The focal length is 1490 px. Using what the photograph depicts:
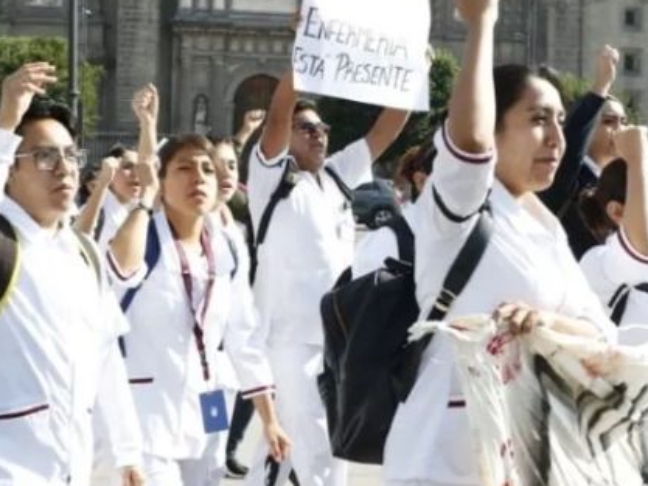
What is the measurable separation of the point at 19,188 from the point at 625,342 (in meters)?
2.07

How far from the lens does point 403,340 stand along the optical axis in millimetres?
4175

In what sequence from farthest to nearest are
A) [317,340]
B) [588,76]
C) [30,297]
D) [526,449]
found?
[588,76] → [317,340] → [30,297] → [526,449]

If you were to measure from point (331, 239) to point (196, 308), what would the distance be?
194cm

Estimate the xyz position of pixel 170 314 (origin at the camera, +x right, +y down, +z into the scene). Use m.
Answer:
(-0.55, 0.26, 5.49)

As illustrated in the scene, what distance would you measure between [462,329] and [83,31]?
52.0 m

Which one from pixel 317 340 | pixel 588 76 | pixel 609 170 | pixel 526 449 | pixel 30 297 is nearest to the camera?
pixel 526 449

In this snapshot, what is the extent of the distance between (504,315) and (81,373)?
5.16 feet

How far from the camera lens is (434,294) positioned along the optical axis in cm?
396

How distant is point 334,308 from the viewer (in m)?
4.45

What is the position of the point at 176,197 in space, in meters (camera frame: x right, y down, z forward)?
(-0.54, -0.17, 5.59)

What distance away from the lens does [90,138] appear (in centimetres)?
5326

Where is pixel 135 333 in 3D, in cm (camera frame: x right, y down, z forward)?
(-67, 32, 546)

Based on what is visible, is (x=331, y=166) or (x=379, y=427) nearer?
(x=379, y=427)

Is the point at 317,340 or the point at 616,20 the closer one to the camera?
the point at 317,340

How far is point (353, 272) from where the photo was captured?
639 centimetres

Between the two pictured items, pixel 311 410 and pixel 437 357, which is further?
pixel 311 410

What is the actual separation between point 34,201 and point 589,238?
9.38 ft

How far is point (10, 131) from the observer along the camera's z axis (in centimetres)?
445

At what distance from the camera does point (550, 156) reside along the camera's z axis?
4.05m

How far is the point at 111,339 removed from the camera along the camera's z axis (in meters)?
4.84

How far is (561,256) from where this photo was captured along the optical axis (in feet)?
13.4

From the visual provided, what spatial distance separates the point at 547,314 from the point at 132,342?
2.15 metres
